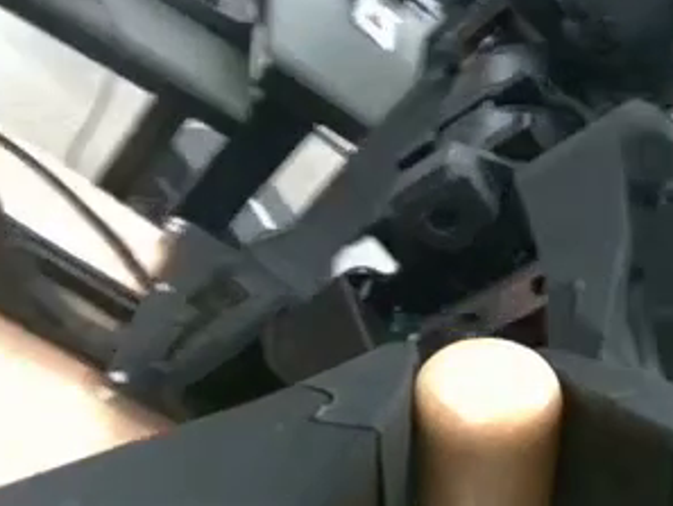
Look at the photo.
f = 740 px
pixel (x=481, y=482) distance from viewpoint (centimeters): 9
pixel (x=361, y=330) distance from lens (centimeters): 18
depth difference (pixel (x=474, y=318) farther than pixel (x=535, y=427)) (centimeters): 9
pixel (x=361, y=330) / pixel (x=220, y=178) distance (centimeters): 73
pixel (x=220, y=178) distance from lens (centimeters): 89
lens-to-pixel (x=599, y=327) distance (centimeters): 13
